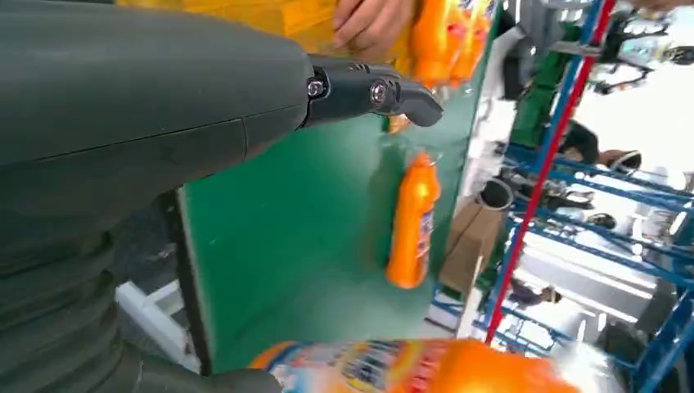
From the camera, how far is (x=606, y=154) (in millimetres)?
2634

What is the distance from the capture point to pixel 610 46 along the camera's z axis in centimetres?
338.8

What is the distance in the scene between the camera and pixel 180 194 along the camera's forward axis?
29.6 centimetres

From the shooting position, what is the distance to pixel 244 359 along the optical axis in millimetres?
447

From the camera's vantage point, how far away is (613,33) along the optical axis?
3.328m

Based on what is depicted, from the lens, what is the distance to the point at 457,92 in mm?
756

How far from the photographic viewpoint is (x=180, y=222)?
1.003 ft

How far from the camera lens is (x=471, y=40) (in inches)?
22.10

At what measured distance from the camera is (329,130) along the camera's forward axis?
17.45 inches
